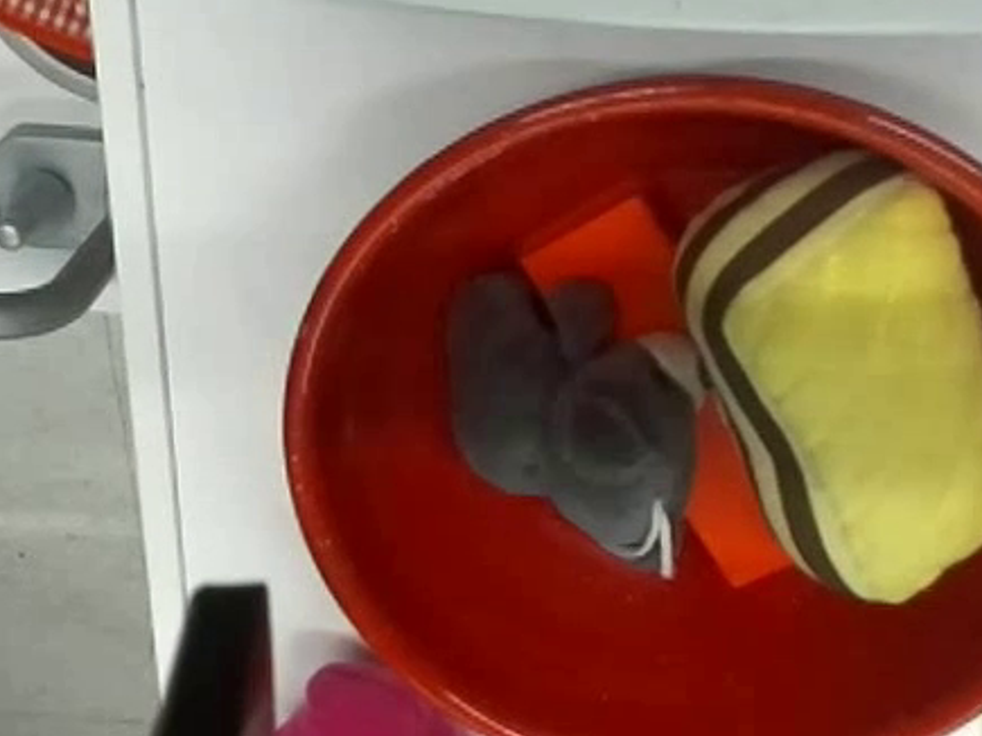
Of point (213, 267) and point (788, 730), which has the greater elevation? point (788, 730)
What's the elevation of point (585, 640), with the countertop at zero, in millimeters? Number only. 24
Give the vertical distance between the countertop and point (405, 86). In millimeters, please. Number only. 0
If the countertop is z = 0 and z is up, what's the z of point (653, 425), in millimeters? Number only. 49
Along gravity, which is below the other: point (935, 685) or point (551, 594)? point (551, 594)
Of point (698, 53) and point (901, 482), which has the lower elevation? point (698, 53)
